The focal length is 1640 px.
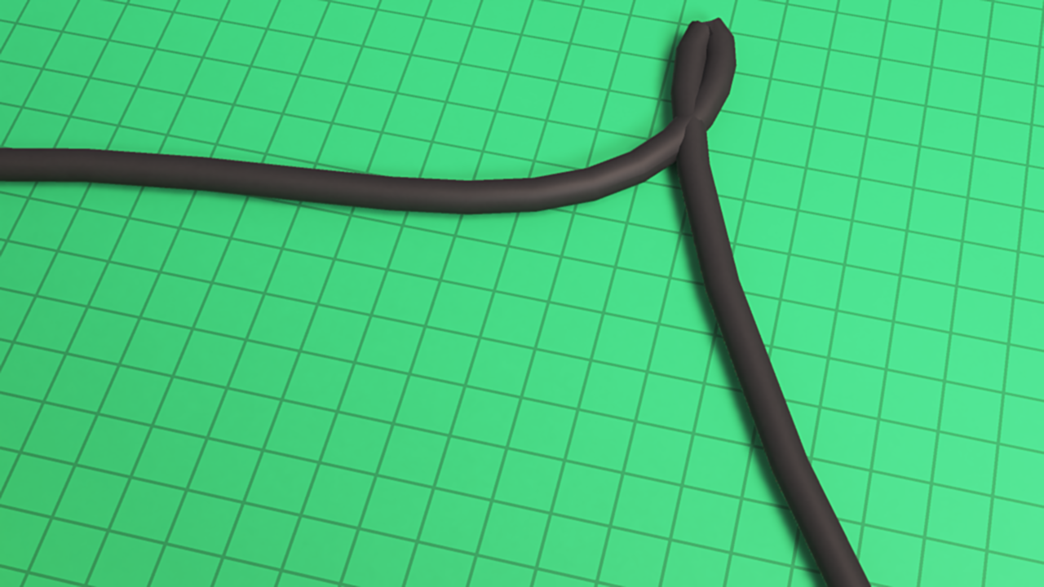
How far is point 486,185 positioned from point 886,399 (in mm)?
76

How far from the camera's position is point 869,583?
242 millimetres

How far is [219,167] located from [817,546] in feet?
0.395

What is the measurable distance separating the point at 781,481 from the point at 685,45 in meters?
0.088

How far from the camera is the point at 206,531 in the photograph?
0.833 feet

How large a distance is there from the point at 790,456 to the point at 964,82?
88 millimetres

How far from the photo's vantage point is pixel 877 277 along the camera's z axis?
277 millimetres

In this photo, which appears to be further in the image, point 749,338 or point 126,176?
point 126,176

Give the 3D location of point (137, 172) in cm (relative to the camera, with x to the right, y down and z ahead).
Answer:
(-6.7, -2.1, 28.6)

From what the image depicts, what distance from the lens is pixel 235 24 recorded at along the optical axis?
31.0 centimetres

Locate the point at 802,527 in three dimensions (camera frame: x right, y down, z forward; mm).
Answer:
(43, 35, 248)

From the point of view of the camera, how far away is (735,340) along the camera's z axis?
0.264m

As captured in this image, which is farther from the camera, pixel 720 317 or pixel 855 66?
pixel 855 66

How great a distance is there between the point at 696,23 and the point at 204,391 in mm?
112

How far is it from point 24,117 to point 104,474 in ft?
0.252

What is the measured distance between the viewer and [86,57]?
30.7 cm

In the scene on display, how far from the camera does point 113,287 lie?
10.97 inches

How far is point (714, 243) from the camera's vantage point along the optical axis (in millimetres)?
274

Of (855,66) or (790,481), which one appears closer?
(790,481)

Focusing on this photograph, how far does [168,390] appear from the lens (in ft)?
0.877

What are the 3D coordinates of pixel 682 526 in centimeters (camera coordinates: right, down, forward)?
(2.5, 3.6, 25.3)
